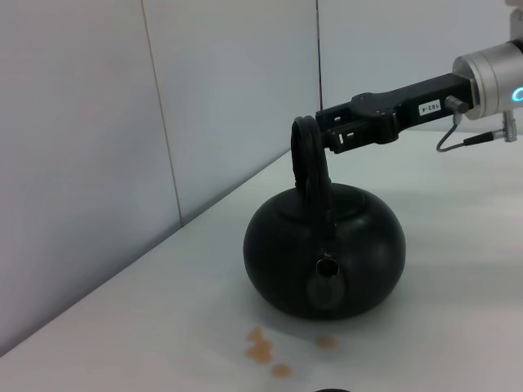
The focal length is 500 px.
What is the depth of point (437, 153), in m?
0.733
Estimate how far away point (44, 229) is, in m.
0.453
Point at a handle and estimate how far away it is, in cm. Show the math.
Position in the image: (309, 161)
Edges: (300, 118), (322, 233)
Size in the image = √((322 − 300)² + (233 − 118)²) = 117 px
Actual size ≈ 8.9 cm
Distance = focal length × actual size / size in the image = 500 × 8.9 / 117 = 38.0 cm
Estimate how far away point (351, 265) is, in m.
0.362
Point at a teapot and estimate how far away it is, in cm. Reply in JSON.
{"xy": [324, 242], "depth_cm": 36.7}
